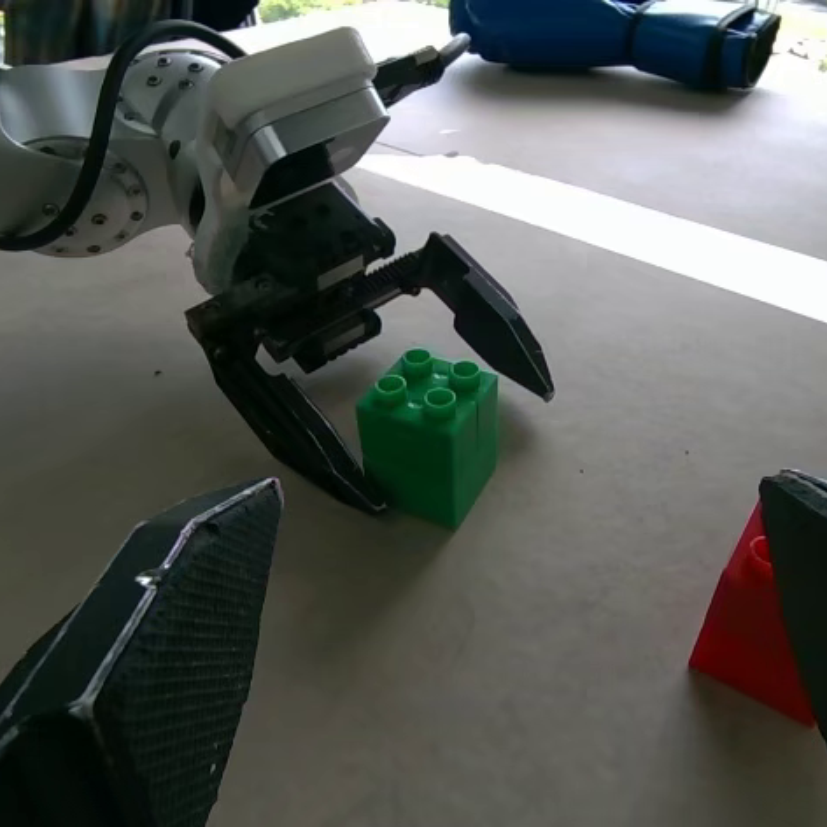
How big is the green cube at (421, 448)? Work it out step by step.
Real size ~ 4.9 cm
Edge pixels: (399, 509), (453, 363)
Apparent size = sqrt((453 - 399)**2 + (509 - 363)**2) = 156 px
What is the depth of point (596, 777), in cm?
15.2
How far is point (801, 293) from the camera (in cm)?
31.2
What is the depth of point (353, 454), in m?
0.22
